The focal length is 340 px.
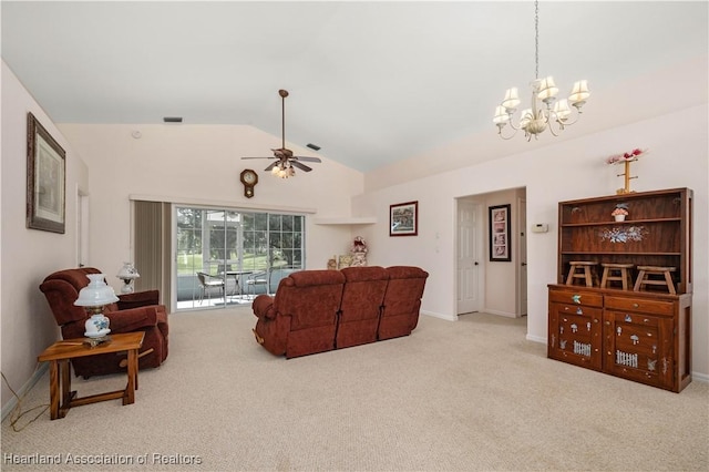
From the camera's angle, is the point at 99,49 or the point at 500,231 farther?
the point at 500,231

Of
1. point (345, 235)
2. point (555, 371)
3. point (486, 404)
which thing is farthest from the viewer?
point (345, 235)

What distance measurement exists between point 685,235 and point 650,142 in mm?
1054

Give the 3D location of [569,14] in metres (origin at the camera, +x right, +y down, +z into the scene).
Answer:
(1.88, -1.93, 2.96)

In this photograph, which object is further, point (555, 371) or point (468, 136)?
point (468, 136)

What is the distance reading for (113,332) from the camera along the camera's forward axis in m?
2.97

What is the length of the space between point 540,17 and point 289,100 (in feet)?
12.1

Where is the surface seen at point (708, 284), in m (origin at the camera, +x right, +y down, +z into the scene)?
(3.18, 0.43, 3.05)

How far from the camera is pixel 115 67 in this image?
3.78m

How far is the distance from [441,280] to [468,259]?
76 cm

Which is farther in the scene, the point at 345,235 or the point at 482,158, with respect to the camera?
the point at 345,235

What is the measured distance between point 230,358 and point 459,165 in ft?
14.6

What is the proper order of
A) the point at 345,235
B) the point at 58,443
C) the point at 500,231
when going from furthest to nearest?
the point at 345,235, the point at 500,231, the point at 58,443

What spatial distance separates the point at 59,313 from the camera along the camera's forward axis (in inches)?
110

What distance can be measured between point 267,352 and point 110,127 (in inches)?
193

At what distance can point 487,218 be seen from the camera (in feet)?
21.0

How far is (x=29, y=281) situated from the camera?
9.39 ft

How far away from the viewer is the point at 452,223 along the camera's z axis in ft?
18.7

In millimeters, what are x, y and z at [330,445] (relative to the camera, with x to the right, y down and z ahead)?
(-144, 1272, 2059)

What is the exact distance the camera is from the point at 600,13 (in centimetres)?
290

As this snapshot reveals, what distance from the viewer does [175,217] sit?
20.8 ft

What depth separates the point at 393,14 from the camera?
10.9 feet

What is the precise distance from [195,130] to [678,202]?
7126 mm
